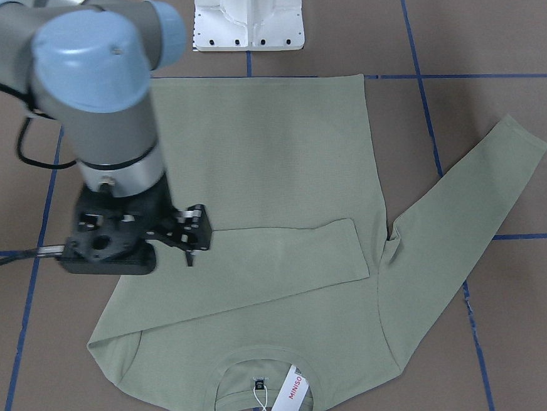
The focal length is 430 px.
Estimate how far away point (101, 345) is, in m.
0.745
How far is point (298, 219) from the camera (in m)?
0.854
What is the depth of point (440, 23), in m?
1.096
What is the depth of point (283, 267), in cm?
81.2
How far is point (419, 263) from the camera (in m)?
0.829
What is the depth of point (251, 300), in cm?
78.2
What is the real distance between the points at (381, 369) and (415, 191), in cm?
35.4
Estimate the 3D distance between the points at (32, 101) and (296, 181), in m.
0.593
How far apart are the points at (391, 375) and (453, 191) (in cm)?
38.9
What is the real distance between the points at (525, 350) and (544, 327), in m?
0.057
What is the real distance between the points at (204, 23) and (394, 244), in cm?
68.0
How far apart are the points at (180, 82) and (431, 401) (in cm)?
80.4
